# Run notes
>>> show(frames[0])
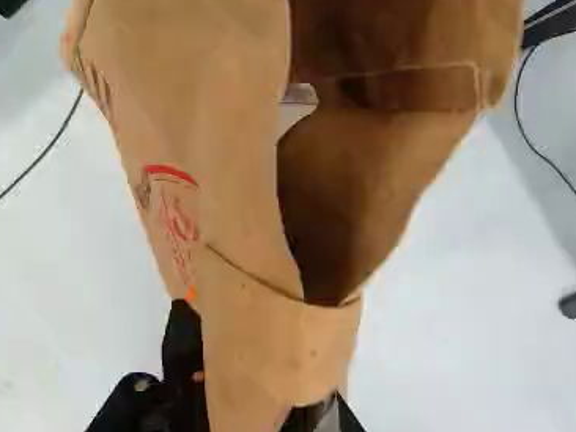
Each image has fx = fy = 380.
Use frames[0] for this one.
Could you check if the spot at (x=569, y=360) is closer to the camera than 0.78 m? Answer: no
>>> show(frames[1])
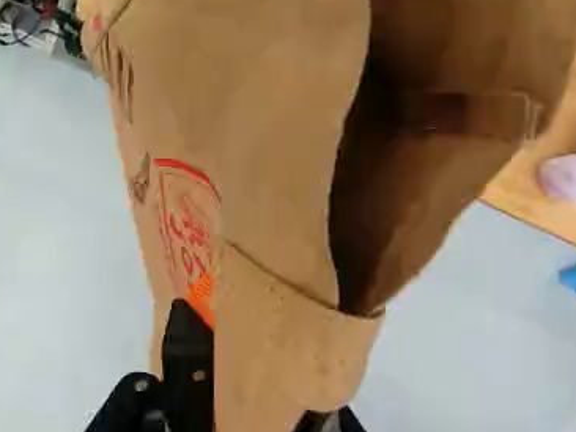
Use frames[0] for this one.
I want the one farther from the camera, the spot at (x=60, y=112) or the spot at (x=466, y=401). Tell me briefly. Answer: The spot at (x=466, y=401) is the more distant one.
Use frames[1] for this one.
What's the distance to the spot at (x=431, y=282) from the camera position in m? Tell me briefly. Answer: Roughly 1.42 m.
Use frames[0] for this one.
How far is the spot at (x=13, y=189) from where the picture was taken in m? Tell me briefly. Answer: Roughly 1.23 m.
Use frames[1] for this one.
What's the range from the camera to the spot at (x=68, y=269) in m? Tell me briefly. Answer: It's 1.28 m away.
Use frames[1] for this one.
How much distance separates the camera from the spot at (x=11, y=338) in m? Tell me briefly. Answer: It's 1.30 m away.
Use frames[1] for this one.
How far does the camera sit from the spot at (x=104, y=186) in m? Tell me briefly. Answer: I'd say 1.26 m.
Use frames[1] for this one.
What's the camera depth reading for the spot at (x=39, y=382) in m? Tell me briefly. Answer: Looks like 1.32 m.
